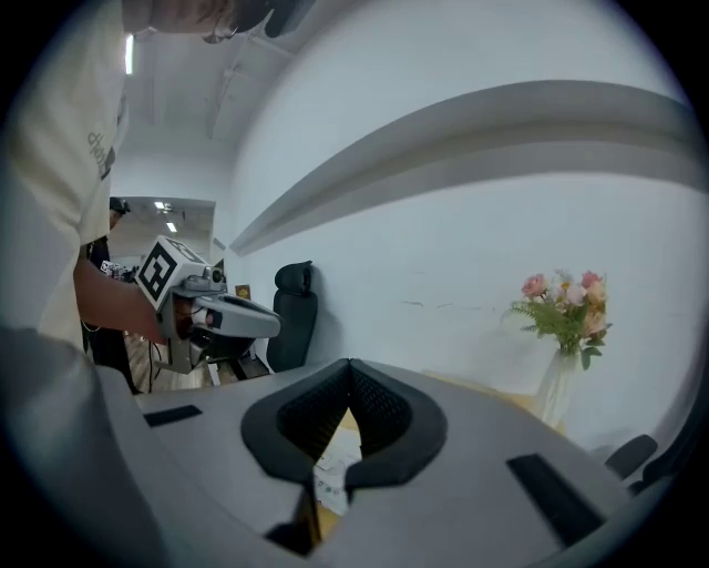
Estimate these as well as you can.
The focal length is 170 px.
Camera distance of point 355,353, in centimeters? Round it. 71 cm
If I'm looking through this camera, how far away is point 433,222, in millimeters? 465 mm
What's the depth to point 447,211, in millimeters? 435 mm
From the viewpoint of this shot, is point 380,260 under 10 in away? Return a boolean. false
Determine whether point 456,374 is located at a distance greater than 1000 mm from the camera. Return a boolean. false
